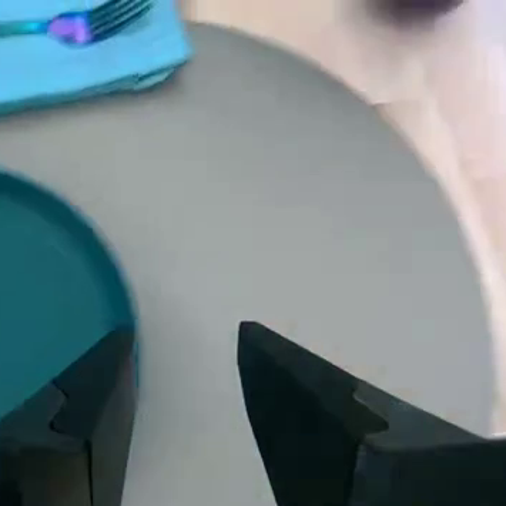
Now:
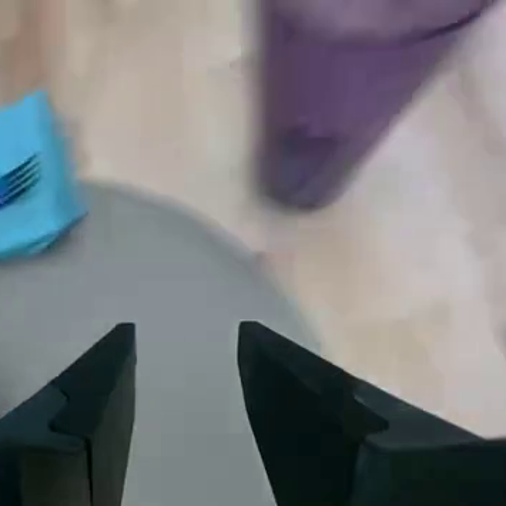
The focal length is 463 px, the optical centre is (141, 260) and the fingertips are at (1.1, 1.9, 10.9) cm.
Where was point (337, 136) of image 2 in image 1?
out of view
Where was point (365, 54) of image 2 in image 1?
out of view
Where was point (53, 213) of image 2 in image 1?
[171, 42]
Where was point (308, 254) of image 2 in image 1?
[434, 97]
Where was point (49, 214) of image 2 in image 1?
[165, 44]
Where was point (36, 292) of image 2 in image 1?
[142, 135]
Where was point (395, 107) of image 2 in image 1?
out of view
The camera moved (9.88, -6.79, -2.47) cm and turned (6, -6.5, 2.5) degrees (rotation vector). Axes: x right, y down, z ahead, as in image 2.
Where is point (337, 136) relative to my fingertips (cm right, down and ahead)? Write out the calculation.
Same point in image 1: out of view, so can't triangulate
Depth ≈ 20.7 cm
Right of the camera = (x − centre x) × depth / focal length = (337 − 141) × 20.7 / 463 = 8.8 cm
Down from the camera = (y − centre y) × depth / focal length = (136 − 260) × 20.7 / 463 = -5.5 cm
From the fingertips = (right, down, depth) − fingertips = (8.8, -5.5, 20.7) − (1.1, 1.9, 10.9) = (7.7, -7.4, 9.8) cm
Between the fingers? no
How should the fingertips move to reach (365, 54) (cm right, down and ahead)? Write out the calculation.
Same point in image 1: out of view, so can't triangulate
Depth ≈ 15.9 cm
Right of the camera ≈ 7.8 cm
Down from the camera ≈ -7.2 cm
From the fingertips = (right, down, depth) − fingertips = (7.8, -7.2, 15.9) − (1.1, 1.9, 10.9) = (6.7, -9.1, 5.0) cm
Between the fingers? no
